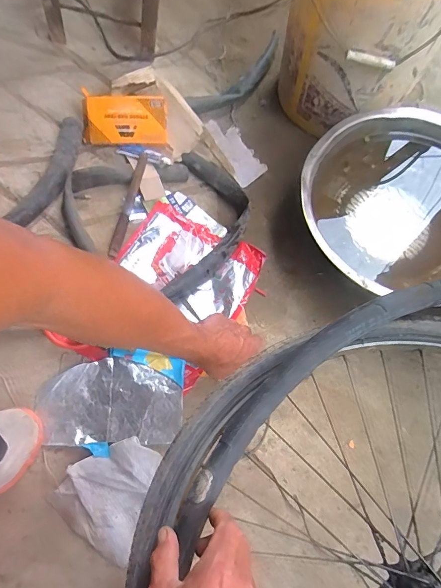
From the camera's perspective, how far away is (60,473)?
51.7cm

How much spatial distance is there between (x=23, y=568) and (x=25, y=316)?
16.80 inches

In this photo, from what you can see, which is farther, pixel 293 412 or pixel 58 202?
pixel 58 202

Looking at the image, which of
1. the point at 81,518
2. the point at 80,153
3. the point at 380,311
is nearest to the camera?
the point at 380,311

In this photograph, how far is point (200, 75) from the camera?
2.999ft

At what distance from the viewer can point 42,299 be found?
0.261 metres

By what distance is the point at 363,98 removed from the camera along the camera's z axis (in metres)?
0.762

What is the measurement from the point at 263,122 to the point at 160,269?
1.370 feet

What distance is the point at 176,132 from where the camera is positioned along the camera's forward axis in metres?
0.777

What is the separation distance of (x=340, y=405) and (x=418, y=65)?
61.6cm

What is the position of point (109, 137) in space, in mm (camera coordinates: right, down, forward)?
(-202, -274, 742)

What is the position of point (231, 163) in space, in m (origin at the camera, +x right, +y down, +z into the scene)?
(0.022, -0.251, 0.808)

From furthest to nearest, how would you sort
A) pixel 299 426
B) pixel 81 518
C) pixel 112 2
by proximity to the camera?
pixel 112 2 > pixel 299 426 > pixel 81 518

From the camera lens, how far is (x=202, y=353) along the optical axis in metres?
0.456

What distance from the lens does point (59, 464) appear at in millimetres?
524

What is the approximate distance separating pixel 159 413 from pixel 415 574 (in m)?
0.369

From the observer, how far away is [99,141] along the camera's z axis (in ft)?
2.442

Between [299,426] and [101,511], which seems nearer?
[101,511]

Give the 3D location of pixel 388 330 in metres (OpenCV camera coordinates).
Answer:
(0.185, 0.044, 0.417)

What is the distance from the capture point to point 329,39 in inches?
27.67

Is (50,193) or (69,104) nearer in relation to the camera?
(50,193)

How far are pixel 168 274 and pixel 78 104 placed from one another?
1.269ft

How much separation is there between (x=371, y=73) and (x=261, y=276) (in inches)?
15.35
